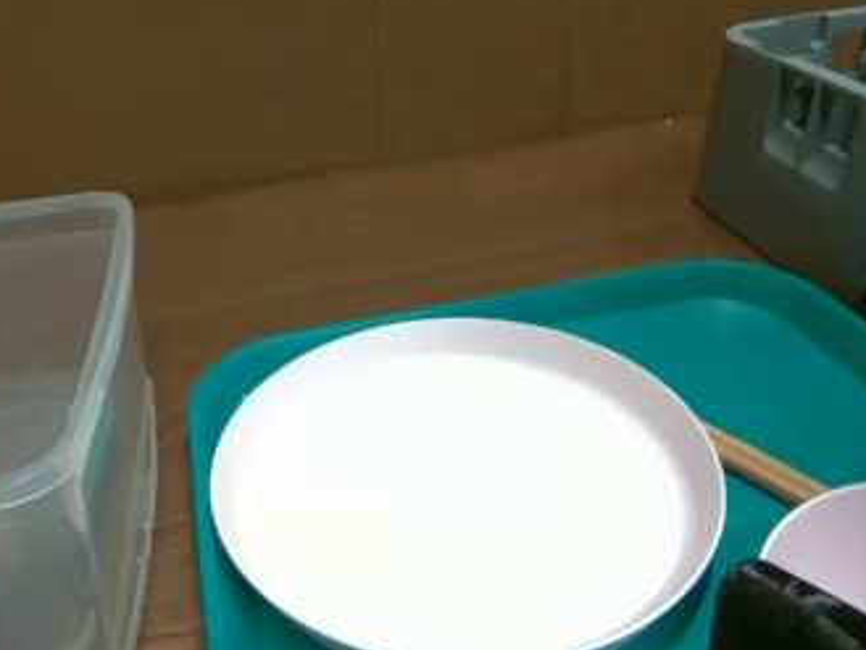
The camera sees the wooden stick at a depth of 31.8 centimetres.
